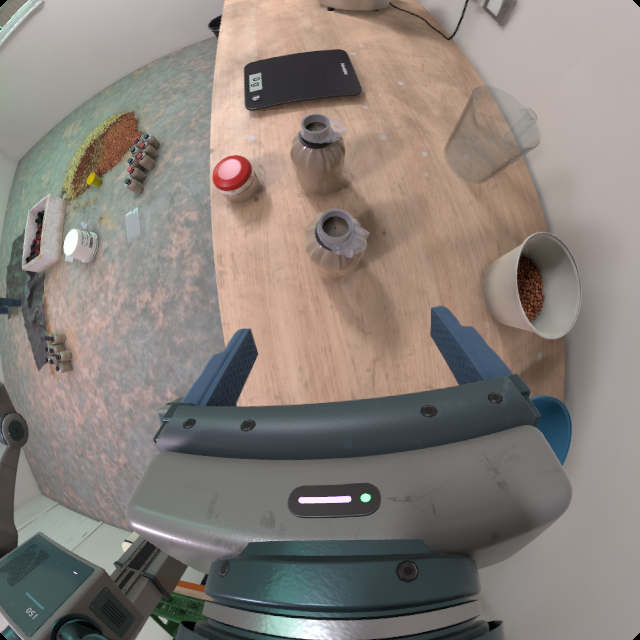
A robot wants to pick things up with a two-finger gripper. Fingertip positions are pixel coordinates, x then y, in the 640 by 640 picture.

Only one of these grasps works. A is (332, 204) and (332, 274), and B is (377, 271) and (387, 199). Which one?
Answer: A

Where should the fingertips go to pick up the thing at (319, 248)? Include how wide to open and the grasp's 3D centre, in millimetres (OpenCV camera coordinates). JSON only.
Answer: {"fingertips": [[326, 275], [341, 201]], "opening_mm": 85, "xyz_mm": [15, -87, 276]}

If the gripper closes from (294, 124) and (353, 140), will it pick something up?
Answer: Yes

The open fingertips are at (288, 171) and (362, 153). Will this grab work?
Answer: No

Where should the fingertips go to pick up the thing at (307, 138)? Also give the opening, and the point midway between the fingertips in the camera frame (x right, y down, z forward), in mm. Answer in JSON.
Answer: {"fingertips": [[282, 151], [354, 135]], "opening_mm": 89, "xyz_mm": [-1, -214, 276]}

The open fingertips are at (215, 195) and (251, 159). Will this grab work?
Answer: Yes

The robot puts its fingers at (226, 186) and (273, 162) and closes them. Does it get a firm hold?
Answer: No

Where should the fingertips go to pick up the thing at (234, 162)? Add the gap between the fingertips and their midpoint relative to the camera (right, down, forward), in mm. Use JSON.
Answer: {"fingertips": [[214, 195], [259, 165]], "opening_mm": 83, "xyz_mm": [-127, -213, 360]}

